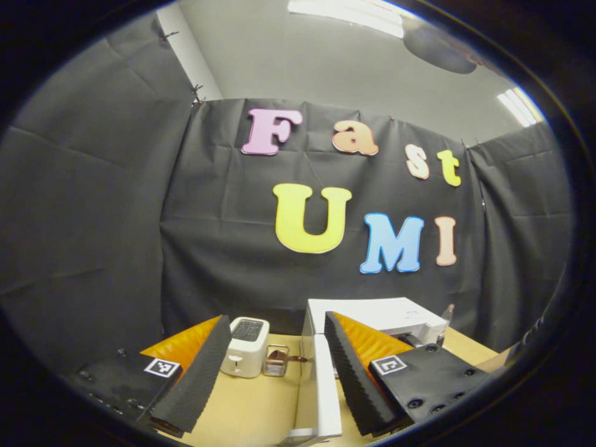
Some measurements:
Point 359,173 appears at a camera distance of 92.6 centimeters.
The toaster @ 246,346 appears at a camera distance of 43.2 centimeters.
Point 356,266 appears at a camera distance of 84.6 centimeters.
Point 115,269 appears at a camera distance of 43.6 centimeters.
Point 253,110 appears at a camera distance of 92.9 centimeters.
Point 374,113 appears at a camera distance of 101.8 centimeters.
